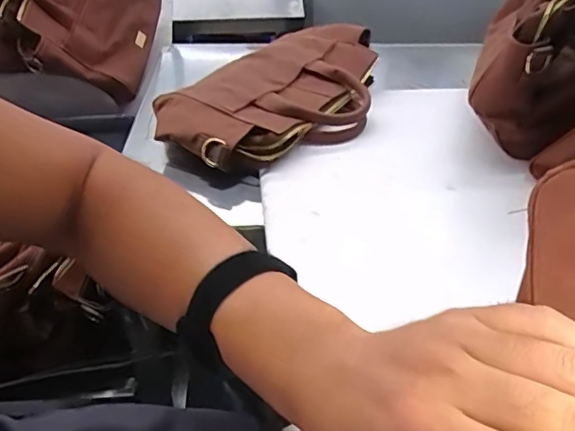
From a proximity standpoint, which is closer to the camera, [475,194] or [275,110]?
[475,194]

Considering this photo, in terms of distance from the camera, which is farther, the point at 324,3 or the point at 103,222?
the point at 324,3

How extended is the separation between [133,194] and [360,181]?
11.03 inches

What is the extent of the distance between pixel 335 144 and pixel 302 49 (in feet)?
0.611

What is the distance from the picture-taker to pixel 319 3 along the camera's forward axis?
1.148 m

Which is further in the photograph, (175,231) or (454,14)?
(454,14)

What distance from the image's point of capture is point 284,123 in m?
0.599

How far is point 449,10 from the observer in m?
1.095

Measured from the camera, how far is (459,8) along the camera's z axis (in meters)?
1.092

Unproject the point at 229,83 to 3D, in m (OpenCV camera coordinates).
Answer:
(-0.069, -0.159, 0.643)

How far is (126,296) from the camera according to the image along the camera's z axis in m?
0.351

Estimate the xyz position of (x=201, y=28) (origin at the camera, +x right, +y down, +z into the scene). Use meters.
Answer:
(-0.174, -0.376, 1.077)

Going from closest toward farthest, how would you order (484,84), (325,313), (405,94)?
(325,313) → (484,84) → (405,94)

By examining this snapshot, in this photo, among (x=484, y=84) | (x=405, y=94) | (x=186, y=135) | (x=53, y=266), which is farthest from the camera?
(x=405, y=94)

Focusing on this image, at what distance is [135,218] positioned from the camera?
1.119 ft

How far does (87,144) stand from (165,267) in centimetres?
10.9

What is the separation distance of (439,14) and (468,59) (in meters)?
0.293

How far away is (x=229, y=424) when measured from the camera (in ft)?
1.538

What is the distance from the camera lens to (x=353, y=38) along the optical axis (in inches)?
27.80

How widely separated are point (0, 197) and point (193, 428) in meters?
0.252

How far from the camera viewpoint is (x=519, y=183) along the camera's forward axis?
1.760 feet

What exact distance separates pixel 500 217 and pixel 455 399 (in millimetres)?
354

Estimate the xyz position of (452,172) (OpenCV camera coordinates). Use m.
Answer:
(0.176, -0.045, 0.565)
